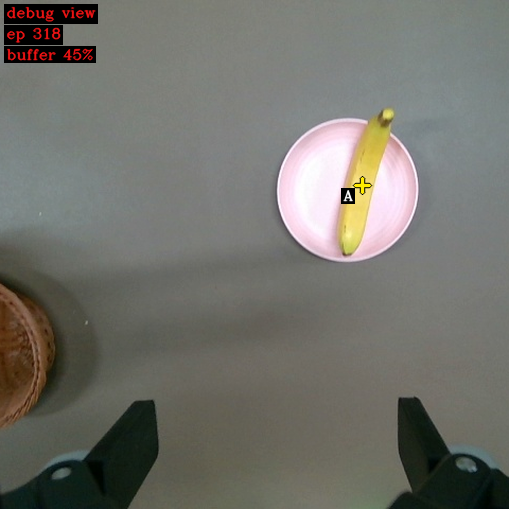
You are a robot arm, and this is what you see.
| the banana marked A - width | 0.04 meters |
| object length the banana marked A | 0.18 meters |
